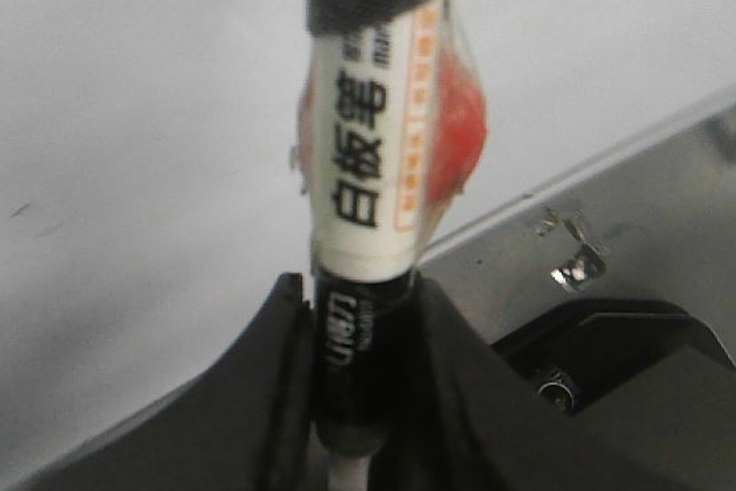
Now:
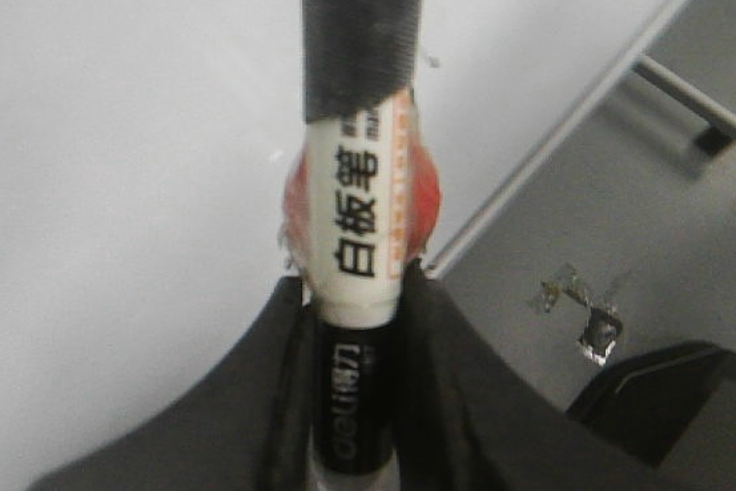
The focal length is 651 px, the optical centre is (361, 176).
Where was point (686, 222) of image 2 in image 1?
[704, 196]
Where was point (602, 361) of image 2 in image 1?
[576, 292]
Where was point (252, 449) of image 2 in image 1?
on the gripper
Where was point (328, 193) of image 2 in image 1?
moved
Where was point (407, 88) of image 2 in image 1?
moved
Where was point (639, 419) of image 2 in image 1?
[593, 358]
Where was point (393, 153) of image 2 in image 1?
moved
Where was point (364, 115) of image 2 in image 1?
moved
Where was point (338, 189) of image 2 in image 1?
moved
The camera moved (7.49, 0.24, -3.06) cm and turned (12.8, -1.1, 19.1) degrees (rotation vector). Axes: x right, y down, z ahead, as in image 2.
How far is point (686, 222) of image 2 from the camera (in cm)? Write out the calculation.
Same point in image 1: (704, 196)
Lens distortion: small
Without the rotation = (704, 196) rotated by (-12.8, 1.1, -19.1) degrees = (736, 223)
Disparity in x = 736 - 686 = 50 px
Pixels from centre = 736 - 361 = 375 px
Depth = (focal length * move right - pixels from centre * move ahead) / disparity = (651 * 7.49 - 375 * (-3.06)) / 50 = (4875.99 - (-1147.5)) / 50 = 6023.49 / 50 = 120.5 cm
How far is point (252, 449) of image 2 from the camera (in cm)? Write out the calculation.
Same point in image 1: it moves with the camera, so can't triangulate
Estimated depth ~ 6.6 cm
